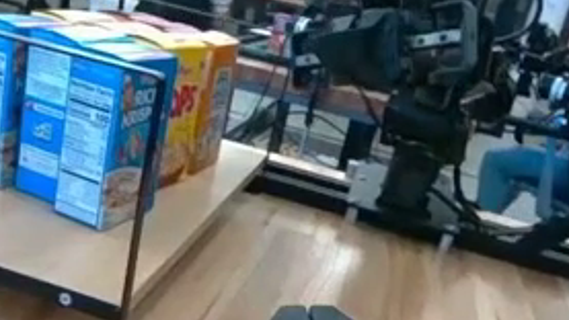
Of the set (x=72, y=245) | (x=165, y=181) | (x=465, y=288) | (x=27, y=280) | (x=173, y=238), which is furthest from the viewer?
(x=465, y=288)

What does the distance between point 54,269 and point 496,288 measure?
1.428ft

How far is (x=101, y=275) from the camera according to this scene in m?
0.398

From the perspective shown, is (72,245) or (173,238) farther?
(173,238)

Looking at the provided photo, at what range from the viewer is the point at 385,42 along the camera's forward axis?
57.6cm

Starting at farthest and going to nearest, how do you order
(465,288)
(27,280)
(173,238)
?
(465,288)
(173,238)
(27,280)

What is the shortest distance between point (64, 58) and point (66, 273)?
0.152m

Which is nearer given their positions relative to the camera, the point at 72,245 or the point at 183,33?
the point at 72,245

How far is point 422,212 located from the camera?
74.6 cm

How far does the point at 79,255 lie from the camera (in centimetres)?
41.7

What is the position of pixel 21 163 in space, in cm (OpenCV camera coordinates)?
(-19.4, 0.2, 48.5)

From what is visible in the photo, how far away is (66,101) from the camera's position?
0.450 metres

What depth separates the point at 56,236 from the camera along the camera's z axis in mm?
435

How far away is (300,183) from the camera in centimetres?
77.1

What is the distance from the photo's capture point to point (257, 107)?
1.760 m

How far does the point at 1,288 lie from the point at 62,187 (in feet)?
0.264

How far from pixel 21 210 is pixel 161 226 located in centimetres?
10.0

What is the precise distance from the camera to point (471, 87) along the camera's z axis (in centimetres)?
70.2

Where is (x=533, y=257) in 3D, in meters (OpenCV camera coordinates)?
(0.271, 0.107, 0.731)

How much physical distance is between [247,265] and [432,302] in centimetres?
16.6

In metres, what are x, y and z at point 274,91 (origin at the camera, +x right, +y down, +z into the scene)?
(-0.030, -0.180, 1.805)

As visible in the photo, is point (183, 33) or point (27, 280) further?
point (183, 33)

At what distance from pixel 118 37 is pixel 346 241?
12.33 inches
